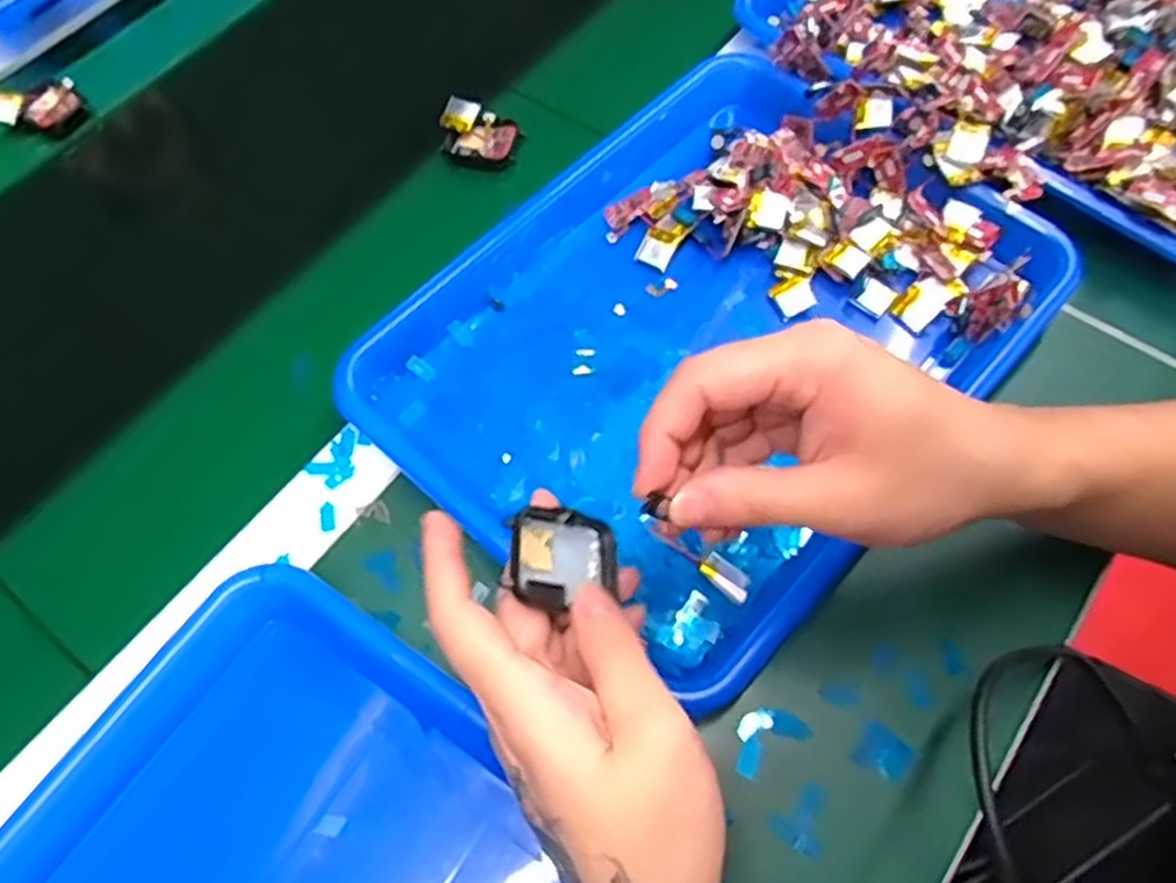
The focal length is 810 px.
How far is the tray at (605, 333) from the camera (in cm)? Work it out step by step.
Edge pixels: (1054, 224), (669, 689)
Physical size ≈ 32.6 cm
Size in the image = √((1054 - 669)² + (689 - 224)²) = 604 px
Depth = focal length × physical size / size in the image = 810 × 32.6 / 604 = 43.7 cm
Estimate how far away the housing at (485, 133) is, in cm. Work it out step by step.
Edge pixels: (439, 119), (515, 153)
Physical size ≈ 5.3 cm
Size in the image = √((515 - 439)² + (153 - 119)²) = 83 px
Depth = focal length × physical size / size in the image = 810 × 5.3 / 83 = 51.7 cm
